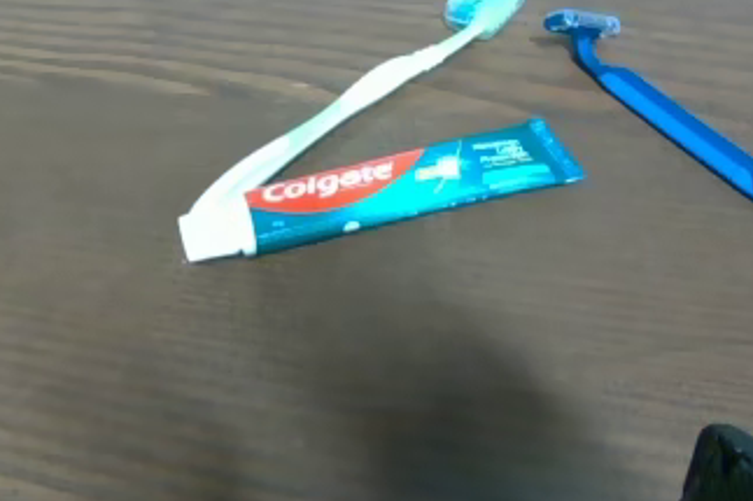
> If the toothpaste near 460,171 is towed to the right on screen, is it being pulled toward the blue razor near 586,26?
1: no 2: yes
2: yes
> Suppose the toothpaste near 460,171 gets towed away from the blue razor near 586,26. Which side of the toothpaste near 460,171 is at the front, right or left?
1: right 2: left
2: left
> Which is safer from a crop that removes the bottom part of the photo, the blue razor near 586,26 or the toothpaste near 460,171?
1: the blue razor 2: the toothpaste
1: the blue razor
